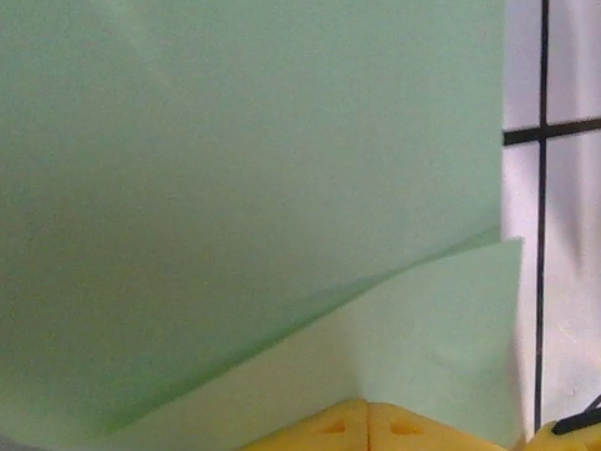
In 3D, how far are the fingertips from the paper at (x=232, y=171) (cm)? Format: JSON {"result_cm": 5.4}
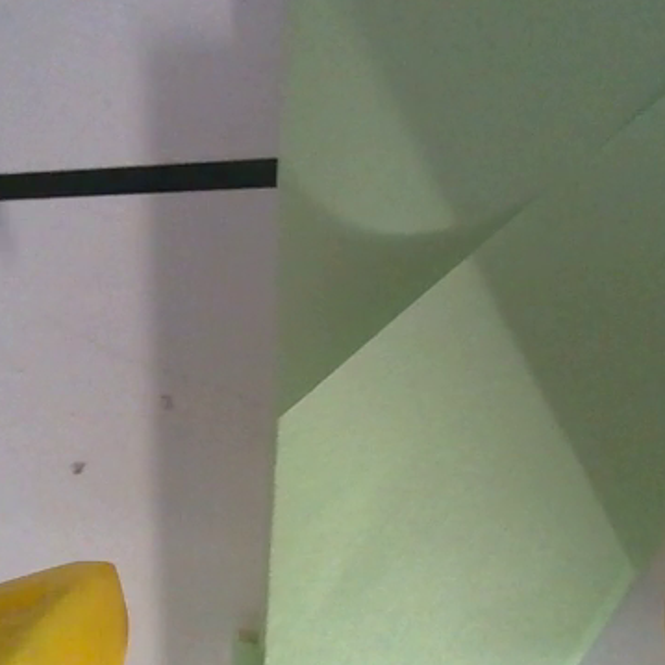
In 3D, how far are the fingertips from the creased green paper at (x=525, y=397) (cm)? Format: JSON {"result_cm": 3.1}
